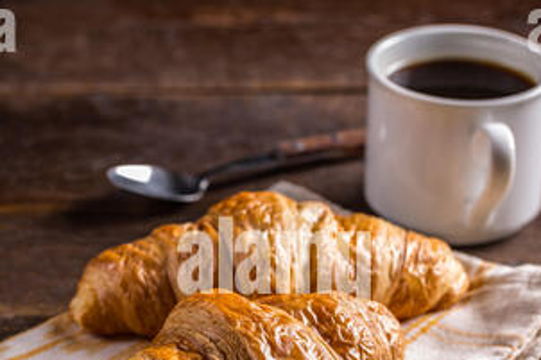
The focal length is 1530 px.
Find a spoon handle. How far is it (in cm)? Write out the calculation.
Pixel: (287, 156)
Edges: (197, 180), (364, 137)
Size in pixels = sqrt((364 - 197)**2 + (180 - 137)**2) = 172 px
Actual size ~ 8.5 cm
Depth = focal length * actual size / size in pixels = 1530 * 8.5 / 172 = 75.6 cm
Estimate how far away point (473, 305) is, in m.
0.637
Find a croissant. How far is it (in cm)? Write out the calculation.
Pixel: (160, 264)
Edges: (81, 278), (450, 249)
Size in pixels = sqrt((450 - 81)**2 + (278 - 249)**2) = 370 px
Actual size ~ 14.9 cm
Depth = focal length * actual size / size in pixels = 1530 * 14.9 / 370 = 61.6 cm
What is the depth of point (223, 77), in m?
0.834
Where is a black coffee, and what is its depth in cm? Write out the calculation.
Pixel: (463, 79)
Edges: (389, 76), (532, 83)
Size in pixels = sqrt((532 - 389)**2 + (83 - 76)**2) = 143 px
Actual size ~ 6.4 cm
Depth = focal length * actual size / size in pixels = 1530 * 6.4 / 143 = 68.5 cm
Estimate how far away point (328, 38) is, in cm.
88.3
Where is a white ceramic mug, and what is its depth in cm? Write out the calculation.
Pixel: (457, 138)
Edges: (446, 25), (466, 244)
Size in pixels = sqrt((466 - 446)**2 + (244 - 25)**2) = 220 px
Actual size ~ 9.6 cm
Depth = focal length * actual size / size in pixels = 1530 * 9.6 / 220 = 66.8 cm
